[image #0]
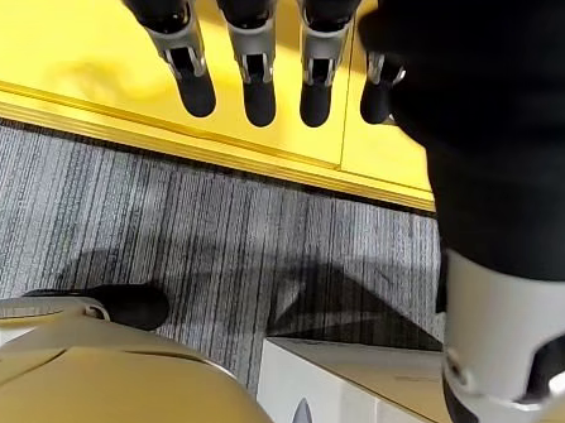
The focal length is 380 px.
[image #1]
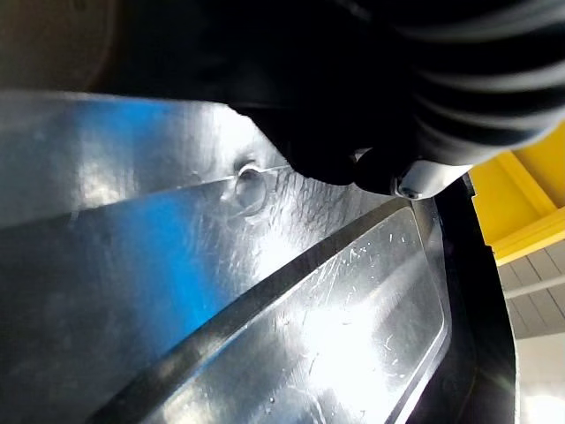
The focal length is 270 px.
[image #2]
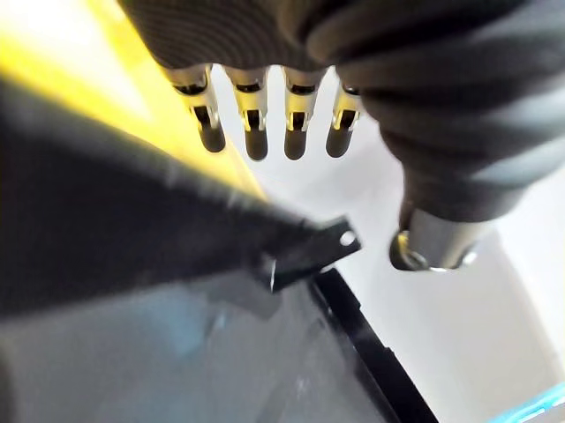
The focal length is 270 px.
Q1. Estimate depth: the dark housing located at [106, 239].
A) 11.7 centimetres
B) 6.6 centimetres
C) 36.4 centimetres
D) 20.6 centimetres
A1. B

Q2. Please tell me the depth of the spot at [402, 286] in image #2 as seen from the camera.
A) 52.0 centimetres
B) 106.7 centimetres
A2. A

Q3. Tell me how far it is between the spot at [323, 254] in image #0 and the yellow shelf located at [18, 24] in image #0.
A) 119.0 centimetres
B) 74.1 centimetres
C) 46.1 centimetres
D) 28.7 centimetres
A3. C

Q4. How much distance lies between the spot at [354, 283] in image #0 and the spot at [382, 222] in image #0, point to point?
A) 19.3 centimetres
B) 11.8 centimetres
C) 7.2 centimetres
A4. B

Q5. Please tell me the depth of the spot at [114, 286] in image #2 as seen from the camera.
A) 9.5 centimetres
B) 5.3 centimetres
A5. A

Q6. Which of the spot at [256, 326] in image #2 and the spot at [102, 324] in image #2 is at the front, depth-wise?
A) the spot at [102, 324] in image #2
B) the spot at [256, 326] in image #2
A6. A

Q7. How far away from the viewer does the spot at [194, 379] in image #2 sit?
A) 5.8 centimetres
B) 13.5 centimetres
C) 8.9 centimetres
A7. C

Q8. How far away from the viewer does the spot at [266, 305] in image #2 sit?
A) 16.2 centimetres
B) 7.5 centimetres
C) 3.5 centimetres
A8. A

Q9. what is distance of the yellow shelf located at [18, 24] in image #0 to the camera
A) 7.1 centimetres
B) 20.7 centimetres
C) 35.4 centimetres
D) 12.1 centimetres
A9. C

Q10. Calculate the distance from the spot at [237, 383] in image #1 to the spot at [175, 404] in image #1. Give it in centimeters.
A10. 1.3 centimetres

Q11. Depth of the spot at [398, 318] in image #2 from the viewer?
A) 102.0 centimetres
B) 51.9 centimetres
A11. B

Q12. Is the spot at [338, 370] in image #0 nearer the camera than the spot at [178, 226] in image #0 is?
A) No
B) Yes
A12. B

